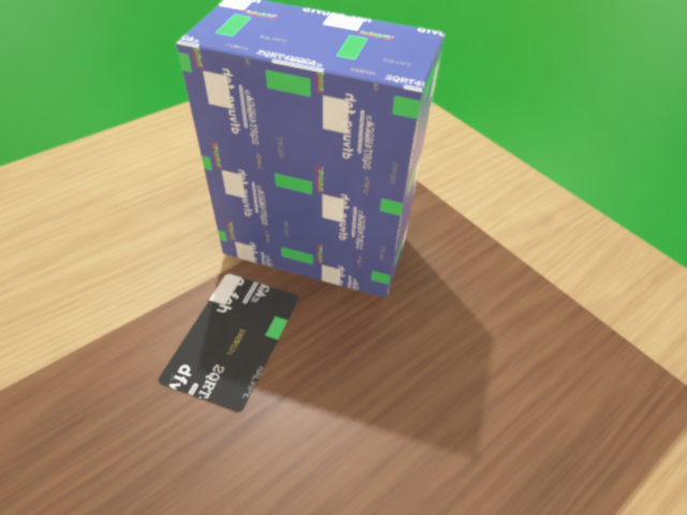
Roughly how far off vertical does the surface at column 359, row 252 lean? 0 degrees
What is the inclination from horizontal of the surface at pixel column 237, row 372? 0 degrees
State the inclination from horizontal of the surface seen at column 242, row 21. 0 degrees
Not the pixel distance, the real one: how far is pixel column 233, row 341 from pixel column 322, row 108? 15.2 cm
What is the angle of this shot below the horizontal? 49 degrees
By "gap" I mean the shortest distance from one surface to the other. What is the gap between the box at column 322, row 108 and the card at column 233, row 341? 1.5 cm
